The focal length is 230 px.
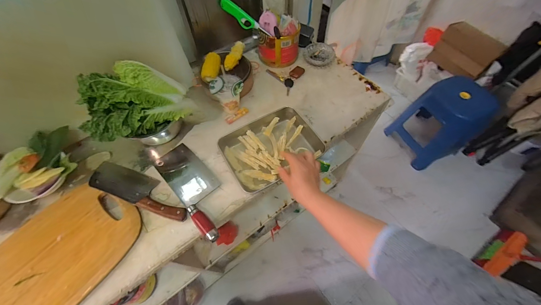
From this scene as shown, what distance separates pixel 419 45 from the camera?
1543 mm

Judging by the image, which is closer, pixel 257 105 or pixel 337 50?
pixel 257 105

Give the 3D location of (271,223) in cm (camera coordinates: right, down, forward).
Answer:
(0.5, 34.0, 109.0)

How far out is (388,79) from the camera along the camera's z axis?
170.1 centimetres

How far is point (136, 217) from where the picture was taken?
53.6 cm

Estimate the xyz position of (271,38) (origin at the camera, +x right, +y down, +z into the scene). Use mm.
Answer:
(4, -362, 725)

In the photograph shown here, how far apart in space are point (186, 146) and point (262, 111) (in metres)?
0.248

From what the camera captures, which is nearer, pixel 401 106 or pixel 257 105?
pixel 257 105

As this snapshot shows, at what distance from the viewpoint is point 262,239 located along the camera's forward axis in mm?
1080

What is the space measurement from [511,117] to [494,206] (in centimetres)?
48.3

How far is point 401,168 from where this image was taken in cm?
144.3

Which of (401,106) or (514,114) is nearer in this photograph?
(514,114)

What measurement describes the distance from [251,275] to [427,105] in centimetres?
131.2

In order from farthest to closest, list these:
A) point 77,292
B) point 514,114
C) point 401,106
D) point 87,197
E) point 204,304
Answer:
point 401,106 > point 514,114 > point 204,304 > point 87,197 > point 77,292

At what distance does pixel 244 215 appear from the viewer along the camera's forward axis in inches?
32.18

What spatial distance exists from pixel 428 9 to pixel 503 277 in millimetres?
1615

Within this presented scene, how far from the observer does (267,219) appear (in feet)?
2.785

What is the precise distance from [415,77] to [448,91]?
1.327ft

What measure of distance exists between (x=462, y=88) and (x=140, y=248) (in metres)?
1.534

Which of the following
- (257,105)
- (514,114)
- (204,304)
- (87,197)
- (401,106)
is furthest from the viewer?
(401,106)

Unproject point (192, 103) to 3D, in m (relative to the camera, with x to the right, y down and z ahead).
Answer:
(-0.215, -0.135, 0.632)

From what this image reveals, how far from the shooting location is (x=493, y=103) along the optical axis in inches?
44.54

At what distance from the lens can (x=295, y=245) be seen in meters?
1.154
